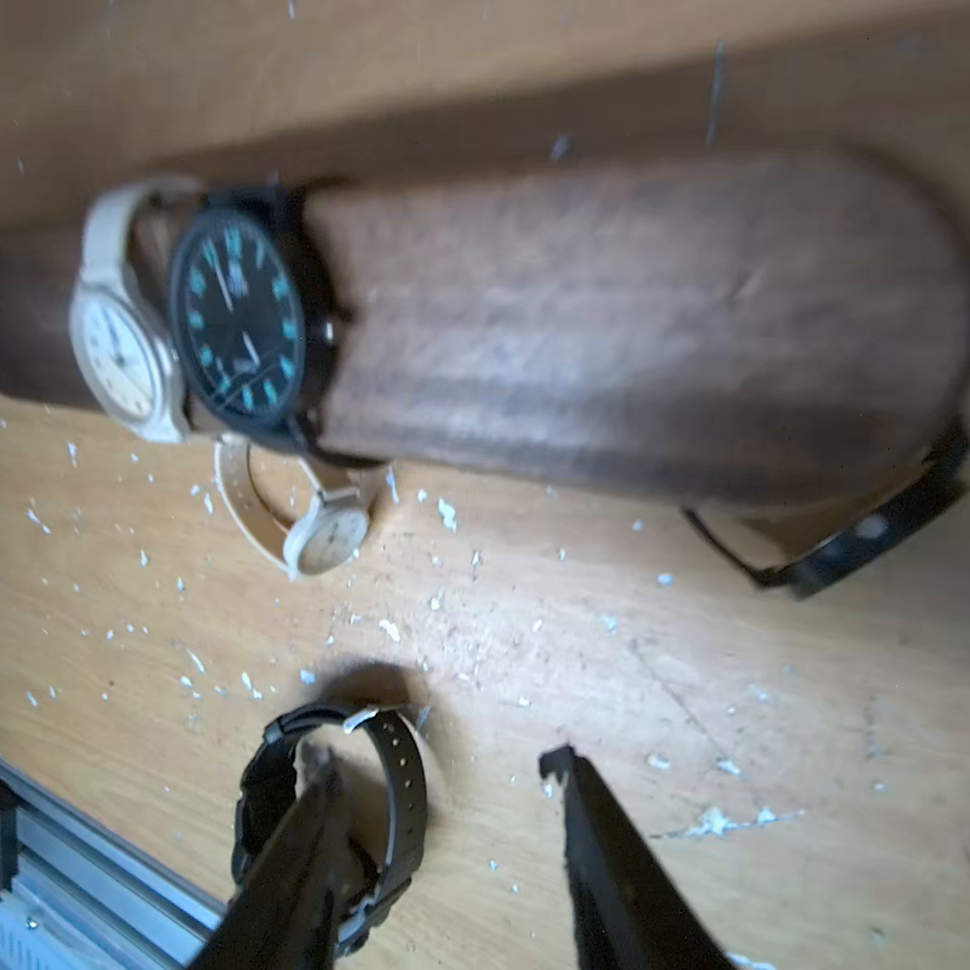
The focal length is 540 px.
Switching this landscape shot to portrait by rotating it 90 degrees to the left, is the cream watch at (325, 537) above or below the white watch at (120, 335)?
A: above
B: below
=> A
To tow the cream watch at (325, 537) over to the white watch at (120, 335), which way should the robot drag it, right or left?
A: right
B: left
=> B
